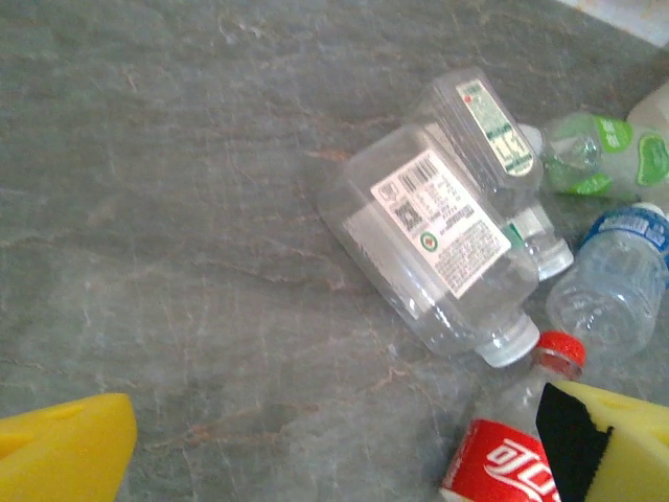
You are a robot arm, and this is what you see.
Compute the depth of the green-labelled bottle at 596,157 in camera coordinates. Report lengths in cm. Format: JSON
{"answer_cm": 32.5}
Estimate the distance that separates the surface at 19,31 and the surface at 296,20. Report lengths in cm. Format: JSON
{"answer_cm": 20.1}
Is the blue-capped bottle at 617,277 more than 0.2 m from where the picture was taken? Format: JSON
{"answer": true}
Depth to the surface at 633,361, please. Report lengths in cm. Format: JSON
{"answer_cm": 33.3}
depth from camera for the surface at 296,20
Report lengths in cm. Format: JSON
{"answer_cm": 34.9}
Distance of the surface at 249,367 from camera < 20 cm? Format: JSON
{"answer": false}
